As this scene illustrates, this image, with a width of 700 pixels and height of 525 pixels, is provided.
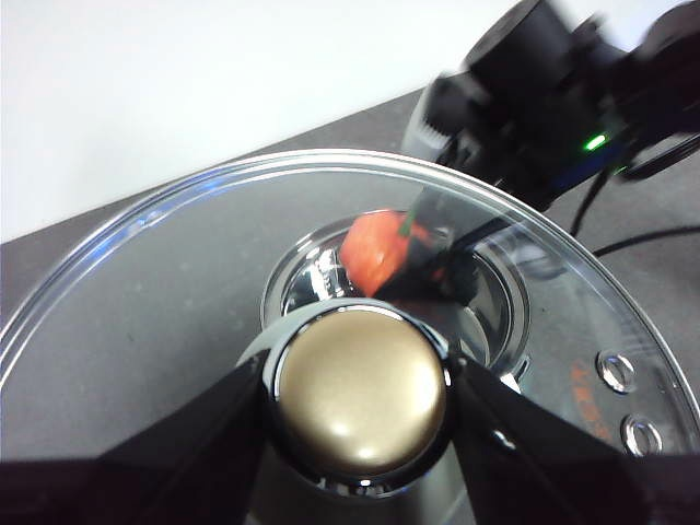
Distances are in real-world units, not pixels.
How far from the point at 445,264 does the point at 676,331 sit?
0.462 m

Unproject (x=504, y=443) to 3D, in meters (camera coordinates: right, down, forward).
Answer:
(0.026, 0.032, 0.087)

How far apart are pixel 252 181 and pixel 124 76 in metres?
0.604

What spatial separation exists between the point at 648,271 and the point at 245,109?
637 mm

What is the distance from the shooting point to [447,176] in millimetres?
210

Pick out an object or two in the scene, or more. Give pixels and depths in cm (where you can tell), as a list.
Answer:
- lid [198,275]
- pot [318,275]
- pumpkin [374,249]: 22.7 cm

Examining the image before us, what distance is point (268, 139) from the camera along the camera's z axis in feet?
2.891

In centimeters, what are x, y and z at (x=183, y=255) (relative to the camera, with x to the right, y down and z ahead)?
(-7.0, -0.3, 19.9)

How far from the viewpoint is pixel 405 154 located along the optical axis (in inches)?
11.86

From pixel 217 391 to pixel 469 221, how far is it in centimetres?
14.7

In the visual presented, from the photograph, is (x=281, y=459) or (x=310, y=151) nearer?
(x=281, y=459)

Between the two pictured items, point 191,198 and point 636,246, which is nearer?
point 191,198

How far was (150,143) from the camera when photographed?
30.08 inches

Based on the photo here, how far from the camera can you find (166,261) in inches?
7.73

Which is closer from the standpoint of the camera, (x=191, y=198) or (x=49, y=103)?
(x=191, y=198)

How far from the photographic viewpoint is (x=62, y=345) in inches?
7.36

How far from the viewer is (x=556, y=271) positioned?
8.22 inches

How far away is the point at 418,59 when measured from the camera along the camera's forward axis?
37.54 inches
